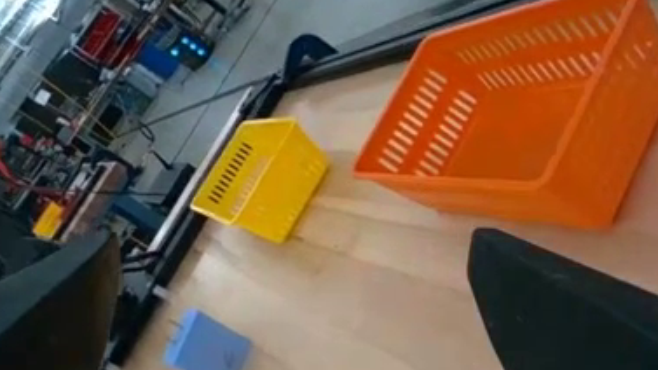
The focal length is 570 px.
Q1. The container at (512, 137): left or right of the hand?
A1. Pretty sure it's right.

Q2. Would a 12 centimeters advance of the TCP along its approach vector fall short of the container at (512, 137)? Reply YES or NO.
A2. YES

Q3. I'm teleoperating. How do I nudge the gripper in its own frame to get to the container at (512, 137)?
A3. It's 14.6 centimeters right, 5.0 centimeters down and 22.2 centimeters forward.

